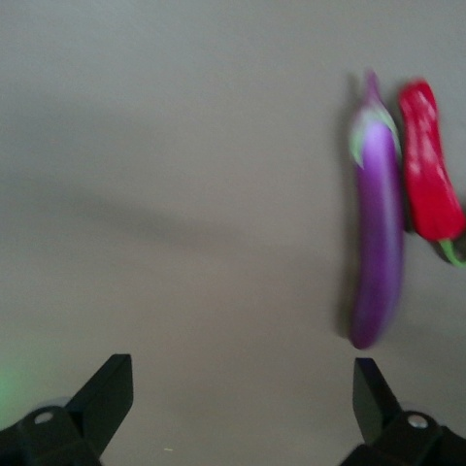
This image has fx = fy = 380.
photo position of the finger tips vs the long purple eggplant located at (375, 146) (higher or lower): lower
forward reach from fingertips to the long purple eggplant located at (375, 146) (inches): 5.7
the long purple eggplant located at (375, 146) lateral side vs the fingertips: right
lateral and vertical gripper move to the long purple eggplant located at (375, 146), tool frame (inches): 3.8 right / 4.8 up
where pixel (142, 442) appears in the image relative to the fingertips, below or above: below
